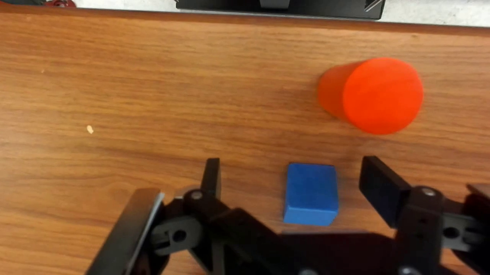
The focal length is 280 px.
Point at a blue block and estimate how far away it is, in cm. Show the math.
Position in the image: (310, 191)
Edges: (310, 225), (314, 164)
Span in the image = sqrt((314 - 310)^2 + (225 - 164)^2) = 61 px
True span ≈ 3.7 cm
Depth = focal length * true span / span in the image = 280 * 3.7 / 61 = 17.0 cm
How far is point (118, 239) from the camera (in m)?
0.088
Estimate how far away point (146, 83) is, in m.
0.179
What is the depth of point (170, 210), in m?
0.115
